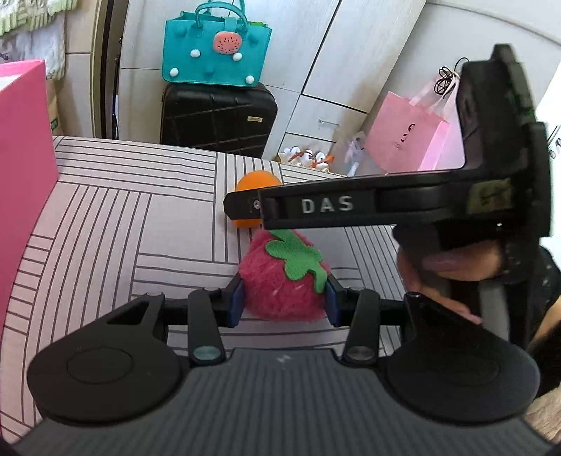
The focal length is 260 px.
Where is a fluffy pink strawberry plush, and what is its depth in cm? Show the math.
Pixel: (283, 271)
Opposite edges: (239, 273), (326, 276)
Apparent span = sqrt((326 - 239)^2 + (276 - 273)^2) = 87 px
Real span: about 4.7 cm
Distance = focal length * real span / apparent span = 260 * 4.7 / 87 = 14.0 cm
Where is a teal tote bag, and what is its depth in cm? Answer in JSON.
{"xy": [207, 48], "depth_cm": 58.4}
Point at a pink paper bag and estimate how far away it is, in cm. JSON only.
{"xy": [406, 138], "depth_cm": 76.7}
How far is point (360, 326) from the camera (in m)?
0.076
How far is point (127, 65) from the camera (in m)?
0.676
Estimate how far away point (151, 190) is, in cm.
20.3
